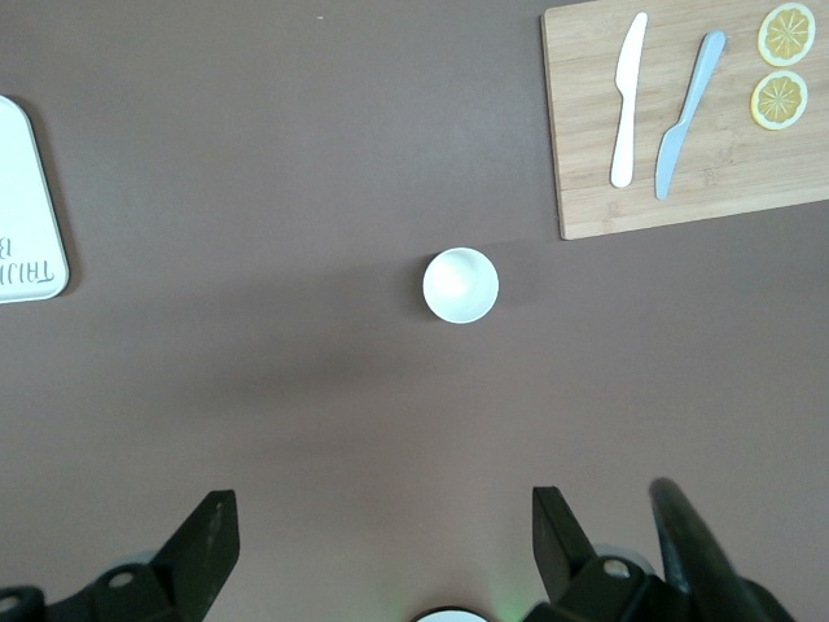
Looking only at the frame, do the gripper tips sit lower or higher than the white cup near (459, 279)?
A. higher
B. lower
B
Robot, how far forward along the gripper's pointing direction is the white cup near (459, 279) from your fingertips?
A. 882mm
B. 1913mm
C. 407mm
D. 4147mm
C
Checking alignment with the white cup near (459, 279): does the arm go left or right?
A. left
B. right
B
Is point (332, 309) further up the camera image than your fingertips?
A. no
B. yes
B
